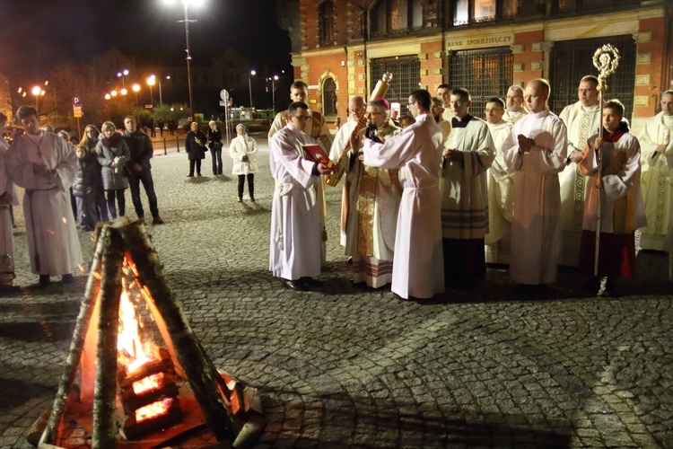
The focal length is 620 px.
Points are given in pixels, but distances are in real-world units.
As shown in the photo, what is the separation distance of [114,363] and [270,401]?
125cm

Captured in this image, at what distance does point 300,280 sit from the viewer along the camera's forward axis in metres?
7.01

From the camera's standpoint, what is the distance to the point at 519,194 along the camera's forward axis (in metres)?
6.65

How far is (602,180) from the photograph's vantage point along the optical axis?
6.47 meters

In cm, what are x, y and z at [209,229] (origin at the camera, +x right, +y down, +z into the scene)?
(-217, 8, 1059)

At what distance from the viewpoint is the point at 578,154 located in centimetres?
652

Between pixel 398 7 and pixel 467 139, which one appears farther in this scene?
pixel 398 7

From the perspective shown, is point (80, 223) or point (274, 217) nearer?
point (274, 217)

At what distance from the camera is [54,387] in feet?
15.4

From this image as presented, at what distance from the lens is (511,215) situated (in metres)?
7.66

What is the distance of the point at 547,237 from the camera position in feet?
21.7

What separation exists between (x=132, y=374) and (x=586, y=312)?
4.26 meters

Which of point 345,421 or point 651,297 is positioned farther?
point 651,297

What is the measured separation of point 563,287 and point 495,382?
2694mm

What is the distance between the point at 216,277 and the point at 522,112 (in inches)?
174

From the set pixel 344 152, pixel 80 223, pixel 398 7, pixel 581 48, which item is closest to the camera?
pixel 344 152

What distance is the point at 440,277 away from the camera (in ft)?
21.5

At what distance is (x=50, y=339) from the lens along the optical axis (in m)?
5.63

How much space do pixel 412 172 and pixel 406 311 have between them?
4.54 feet

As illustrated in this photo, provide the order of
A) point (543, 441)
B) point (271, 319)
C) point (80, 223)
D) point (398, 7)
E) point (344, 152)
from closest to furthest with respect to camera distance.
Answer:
point (543, 441)
point (271, 319)
point (344, 152)
point (80, 223)
point (398, 7)

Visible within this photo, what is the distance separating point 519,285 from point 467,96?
7.12 feet

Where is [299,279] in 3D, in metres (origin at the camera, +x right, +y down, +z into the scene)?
(-0.42, 0.62, 6.99)

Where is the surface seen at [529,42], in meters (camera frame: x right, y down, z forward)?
(8.16, -7.67, 26.11)
